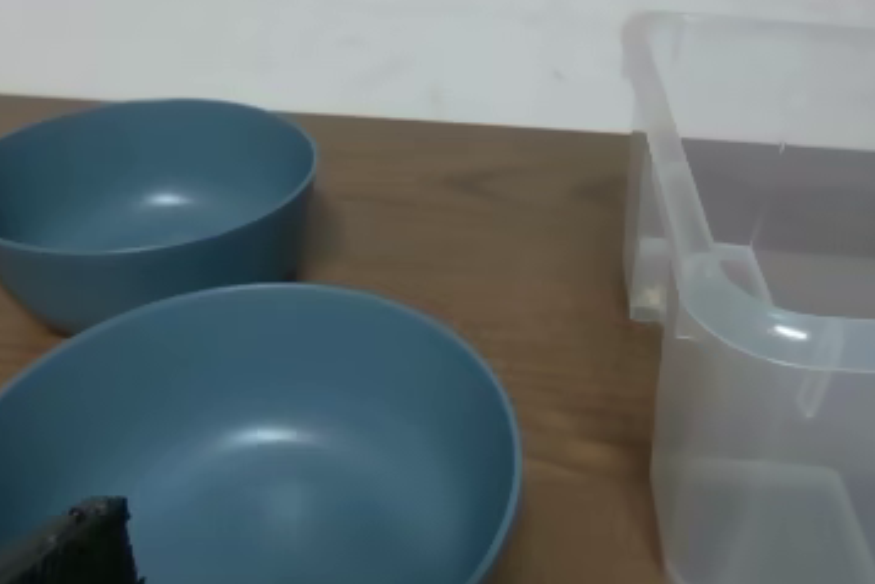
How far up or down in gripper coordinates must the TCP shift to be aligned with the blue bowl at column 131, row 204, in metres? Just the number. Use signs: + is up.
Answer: -0.11
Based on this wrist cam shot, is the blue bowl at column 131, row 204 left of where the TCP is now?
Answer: yes
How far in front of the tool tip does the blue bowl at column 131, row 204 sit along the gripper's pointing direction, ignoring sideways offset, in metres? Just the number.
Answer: 0.35
